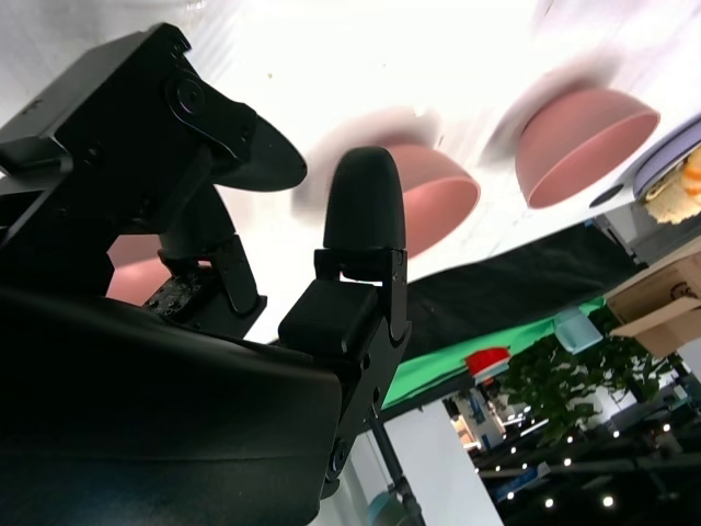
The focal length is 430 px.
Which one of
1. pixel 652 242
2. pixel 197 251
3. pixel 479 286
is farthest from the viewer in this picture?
pixel 652 242

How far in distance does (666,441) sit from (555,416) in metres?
1.77

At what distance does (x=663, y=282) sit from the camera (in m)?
1.88

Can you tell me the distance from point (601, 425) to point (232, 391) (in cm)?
614.9

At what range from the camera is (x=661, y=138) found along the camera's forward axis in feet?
1.85

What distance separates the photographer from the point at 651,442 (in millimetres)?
4729

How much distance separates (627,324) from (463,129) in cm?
204.3

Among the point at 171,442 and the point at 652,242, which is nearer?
the point at 171,442

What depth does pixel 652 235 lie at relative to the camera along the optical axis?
5.719ft

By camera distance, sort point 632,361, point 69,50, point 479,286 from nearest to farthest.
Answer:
point 69,50 < point 479,286 < point 632,361

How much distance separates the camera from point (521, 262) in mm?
953

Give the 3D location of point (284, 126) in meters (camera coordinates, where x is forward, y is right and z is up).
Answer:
(0.266, -0.043, 0.086)

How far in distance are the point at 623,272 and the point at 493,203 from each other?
69.0 cm

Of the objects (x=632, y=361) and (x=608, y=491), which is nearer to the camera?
(x=632, y=361)

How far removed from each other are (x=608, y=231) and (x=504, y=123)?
2.786 feet

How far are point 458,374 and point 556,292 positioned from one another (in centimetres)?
32.2

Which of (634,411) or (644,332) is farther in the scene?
(634,411)

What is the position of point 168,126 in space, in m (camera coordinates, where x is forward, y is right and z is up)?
(0.080, -0.035, 0.026)

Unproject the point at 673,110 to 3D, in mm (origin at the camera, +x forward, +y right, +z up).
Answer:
(518, 388, 190)

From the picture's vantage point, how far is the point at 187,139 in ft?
0.27

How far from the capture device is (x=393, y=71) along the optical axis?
0.27 metres

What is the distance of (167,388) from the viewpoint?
61mm

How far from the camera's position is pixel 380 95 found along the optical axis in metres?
0.28
